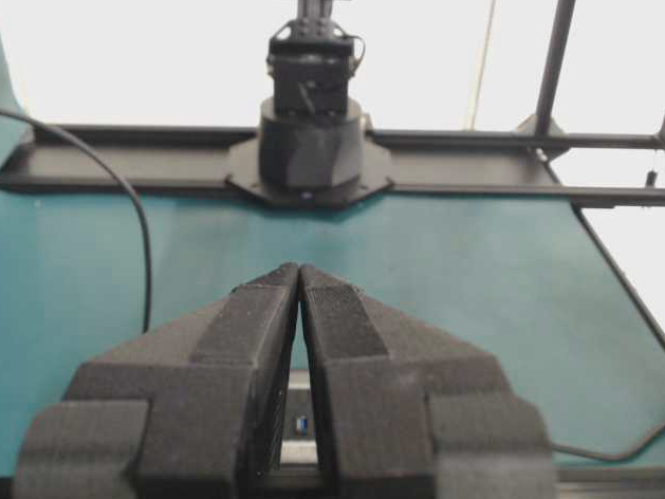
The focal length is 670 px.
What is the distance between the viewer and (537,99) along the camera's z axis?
0.92 metres

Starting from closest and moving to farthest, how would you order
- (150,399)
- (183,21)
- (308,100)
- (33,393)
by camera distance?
(150,399) < (33,393) < (308,100) < (183,21)

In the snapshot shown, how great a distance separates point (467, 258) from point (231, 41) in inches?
20.39

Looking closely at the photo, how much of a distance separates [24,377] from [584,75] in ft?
2.76

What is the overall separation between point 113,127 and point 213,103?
0.18m

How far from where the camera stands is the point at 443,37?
3.197 ft

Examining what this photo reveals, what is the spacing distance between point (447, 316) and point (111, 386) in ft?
1.75

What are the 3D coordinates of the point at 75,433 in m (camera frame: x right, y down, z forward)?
(-0.023, 0.016, 0.059)

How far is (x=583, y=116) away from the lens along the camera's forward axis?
1.01m

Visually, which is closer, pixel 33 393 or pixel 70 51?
pixel 33 393

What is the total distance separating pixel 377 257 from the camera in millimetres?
658

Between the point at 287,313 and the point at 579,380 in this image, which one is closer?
the point at 287,313

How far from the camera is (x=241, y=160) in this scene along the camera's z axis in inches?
31.34

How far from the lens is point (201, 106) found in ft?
3.33

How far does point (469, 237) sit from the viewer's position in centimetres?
69.7

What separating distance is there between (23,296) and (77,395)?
58.4 cm

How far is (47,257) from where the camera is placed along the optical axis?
25.39 inches

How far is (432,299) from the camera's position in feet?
1.97

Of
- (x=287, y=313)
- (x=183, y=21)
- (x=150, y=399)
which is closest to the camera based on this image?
(x=150, y=399)

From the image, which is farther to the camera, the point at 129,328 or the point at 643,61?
the point at 643,61

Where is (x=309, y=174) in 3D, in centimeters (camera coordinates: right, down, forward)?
(-2.5, -8.0, 72.2)

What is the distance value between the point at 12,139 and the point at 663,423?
0.79 metres

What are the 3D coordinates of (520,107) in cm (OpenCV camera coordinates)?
(28.4, -21.4, 101.7)
